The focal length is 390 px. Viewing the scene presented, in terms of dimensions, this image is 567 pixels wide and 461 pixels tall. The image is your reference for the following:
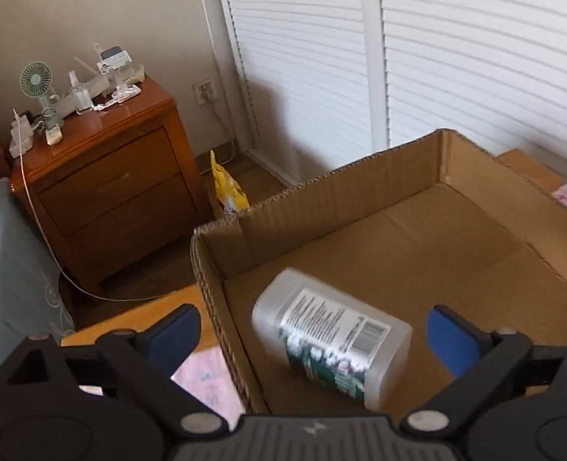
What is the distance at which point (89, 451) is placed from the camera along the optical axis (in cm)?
5.1

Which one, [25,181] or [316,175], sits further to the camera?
[316,175]

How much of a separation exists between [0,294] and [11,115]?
730 millimetres

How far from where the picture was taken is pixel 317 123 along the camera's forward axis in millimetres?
1057

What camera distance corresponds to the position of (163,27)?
3.764 feet

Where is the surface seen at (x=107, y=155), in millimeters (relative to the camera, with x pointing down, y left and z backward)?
(-182, 444, -884)

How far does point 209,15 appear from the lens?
1.194 m

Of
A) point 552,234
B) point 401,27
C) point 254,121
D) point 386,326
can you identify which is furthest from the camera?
point 254,121

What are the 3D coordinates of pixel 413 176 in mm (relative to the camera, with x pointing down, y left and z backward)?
(-51, -124, -349)

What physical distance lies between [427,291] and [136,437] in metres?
0.263

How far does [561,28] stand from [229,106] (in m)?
1.268

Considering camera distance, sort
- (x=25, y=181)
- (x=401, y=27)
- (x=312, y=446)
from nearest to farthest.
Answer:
1. (x=312, y=446)
2. (x=401, y=27)
3. (x=25, y=181)

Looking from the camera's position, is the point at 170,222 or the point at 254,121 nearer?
the point at 170,222

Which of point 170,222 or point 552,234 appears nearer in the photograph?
point 552,234

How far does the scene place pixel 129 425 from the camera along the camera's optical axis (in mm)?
60

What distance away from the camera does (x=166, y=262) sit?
115.9 cm

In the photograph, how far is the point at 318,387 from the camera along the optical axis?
23.9cm

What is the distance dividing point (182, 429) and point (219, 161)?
1547mm

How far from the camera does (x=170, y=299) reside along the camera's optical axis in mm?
343

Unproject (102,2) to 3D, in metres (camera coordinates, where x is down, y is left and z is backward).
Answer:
(-0.724, 0.603, -0.984)

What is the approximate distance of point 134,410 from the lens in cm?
6.4

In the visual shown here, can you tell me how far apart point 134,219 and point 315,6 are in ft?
2.401

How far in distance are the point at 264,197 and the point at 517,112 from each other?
98.7 centimetres
